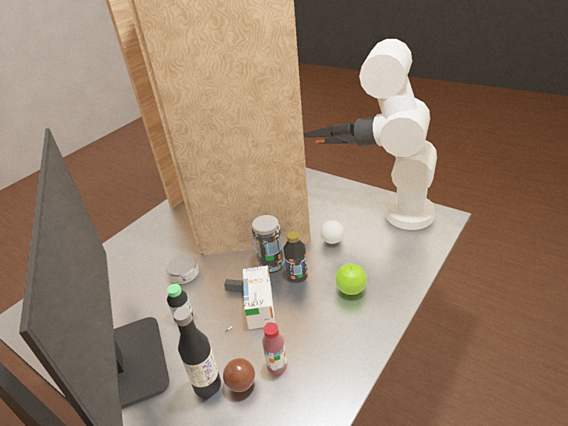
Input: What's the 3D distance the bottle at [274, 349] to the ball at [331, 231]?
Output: About 42.5 cm, straight-line.
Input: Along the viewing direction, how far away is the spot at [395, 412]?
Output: 150.4 cm from the camera.
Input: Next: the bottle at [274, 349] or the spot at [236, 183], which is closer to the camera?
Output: The bottle at [274, 349] sits closer.
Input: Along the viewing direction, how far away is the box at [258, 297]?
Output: Roughly 101.0 cm from the viewpoint.
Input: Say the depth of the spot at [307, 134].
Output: Roughly 122.8 cm.
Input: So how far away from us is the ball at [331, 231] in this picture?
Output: The camera is 120.2 cm from the ball at [331, 231].
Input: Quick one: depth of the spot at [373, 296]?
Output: Maybe 107.4 cm.
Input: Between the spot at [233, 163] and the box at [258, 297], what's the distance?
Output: About 33.5 cm, straight-line.
